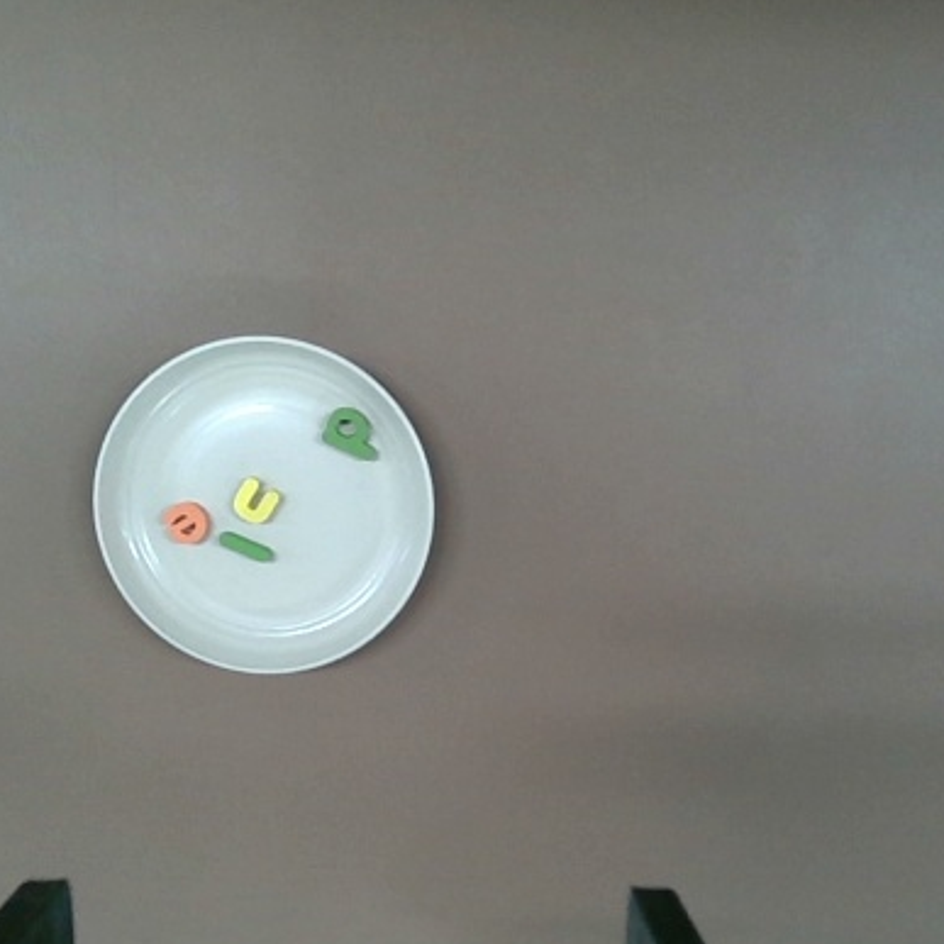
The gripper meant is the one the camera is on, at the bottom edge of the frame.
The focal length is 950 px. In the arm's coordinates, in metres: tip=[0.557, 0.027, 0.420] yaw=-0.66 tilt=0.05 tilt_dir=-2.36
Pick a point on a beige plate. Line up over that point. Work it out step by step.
Beige plate: at (184, 428)
Going straight down, the gripper lands at: (400, 552)
Offset right in the picture: about -0.128 m
Offset up in the picture: about 0.075 m
Picture right, in the arm's axes = (cos(yaw), sin(yaw)) = (cos(-0.66), sin(-0.66)) = (0.790, -0.613)
Picture up, in the arm's axes = (-sin(yaw), cos(yaw)) = (0.613, 0.790)
Move = offset right * picture right + offset up * picture up = -0.128 * (0.790, -0.613) + 0.075 * (0.613, 0.790) = (-0.055, 0.138) m
New position = tip + move = (0.557, 0.027) + (-0.055, 0.138) = (0.502, 0.165) m
Length of the move = sqrt((-0.055)^2 + 0.138^2) = 0.149 m
Lined up before moving (within 0.02 m)? 0.149 >= 0.02, so no
